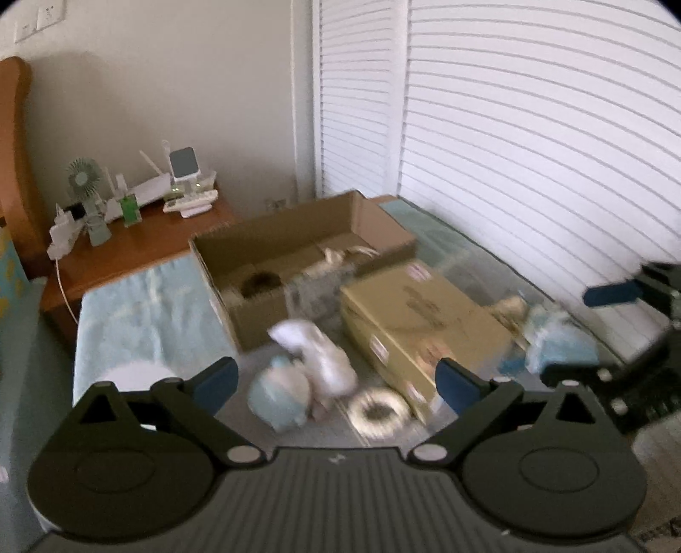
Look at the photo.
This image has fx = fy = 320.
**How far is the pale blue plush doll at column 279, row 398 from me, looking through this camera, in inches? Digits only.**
9

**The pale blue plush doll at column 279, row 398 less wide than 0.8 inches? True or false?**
false

